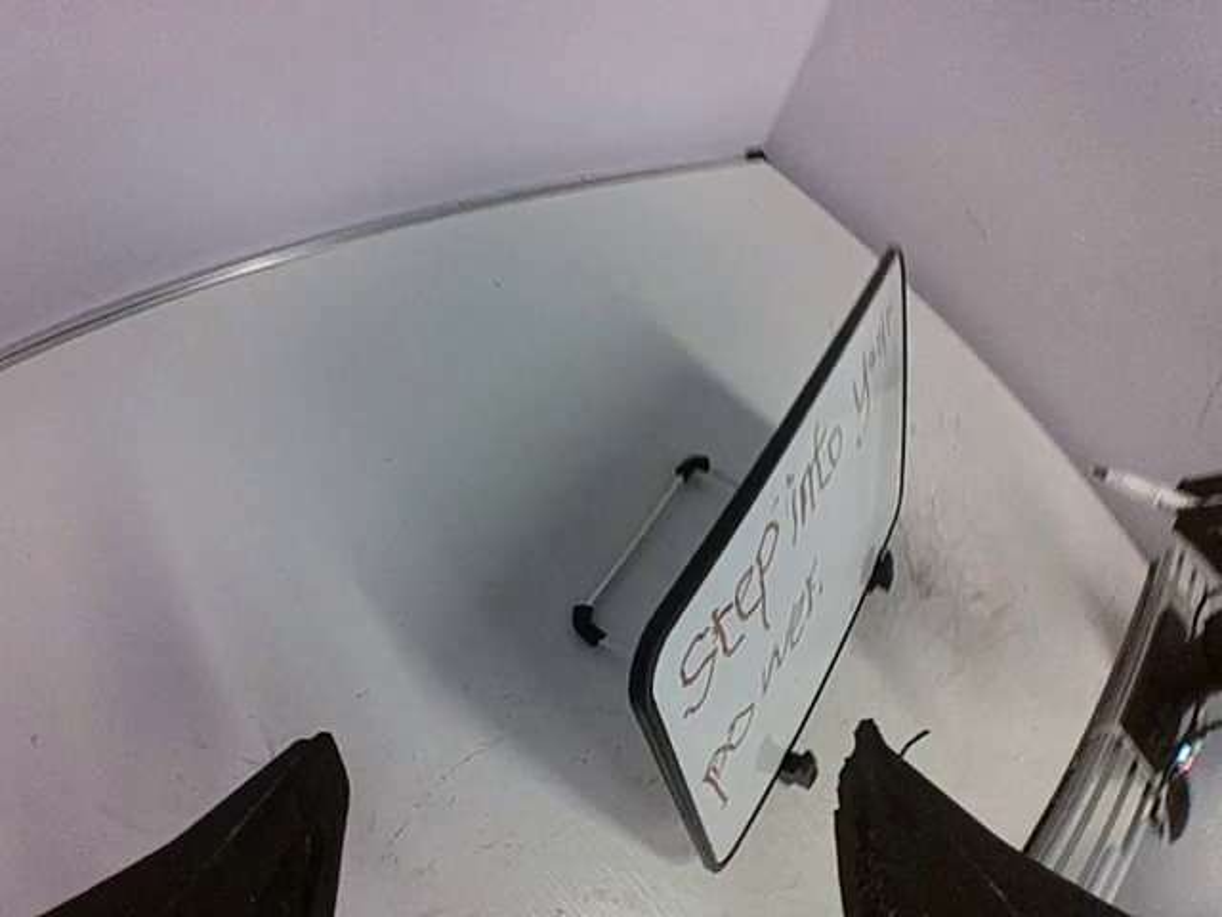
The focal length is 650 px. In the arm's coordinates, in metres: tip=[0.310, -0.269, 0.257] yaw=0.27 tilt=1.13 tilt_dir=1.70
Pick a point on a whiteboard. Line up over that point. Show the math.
Whiteboard: pixel (739, 644)
Spot straight below the gripper: (461, 848)
Gap right in the image ~ 0.078 m
Gap up in the image ~ 0.064 m
Image right, in the arm's axes = (cos(yaw), sin(yaw)) = (cos(0.27), sin(0.27)) = (0.964, 0.267)
Image up, in the arm's axes = (-sin(yaw), cos(yaw)) = (-0.267, 0.964)
Move = gap right * image right + gap up * image up = 0.078 * (0.964, 0.267) + 0.064 * (-0.267, 0.964) = (0.058, 0.083) m
Target = tip + move = (0.310, -0.269) + (0.058, 0.083) = (0.368, -0.186) m
Distance to move = sqrt(0.058**2 + 0.083**2) = 0.101 m
Lined up to begin with (within 0.02 m)? 0.101 >= 0.02, so no
